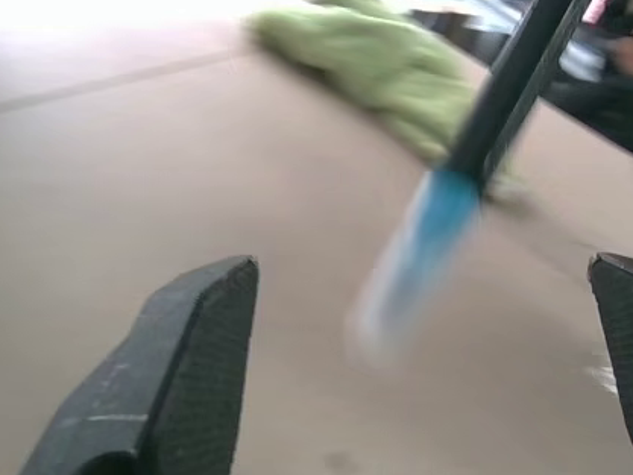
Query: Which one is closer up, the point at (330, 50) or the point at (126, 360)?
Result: The point at (126, 360)
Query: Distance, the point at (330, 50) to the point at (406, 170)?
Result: Around 105 millimetres
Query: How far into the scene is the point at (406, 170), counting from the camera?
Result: Around 392 millimetres
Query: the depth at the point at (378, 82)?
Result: Around 428 millimetres
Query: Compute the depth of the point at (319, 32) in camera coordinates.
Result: Around 421 millimetres
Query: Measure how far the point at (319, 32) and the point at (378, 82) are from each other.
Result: Around 54 millimetres
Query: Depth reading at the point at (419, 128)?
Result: Around 421 millimetres
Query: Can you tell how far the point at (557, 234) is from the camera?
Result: Around 401 millimetres
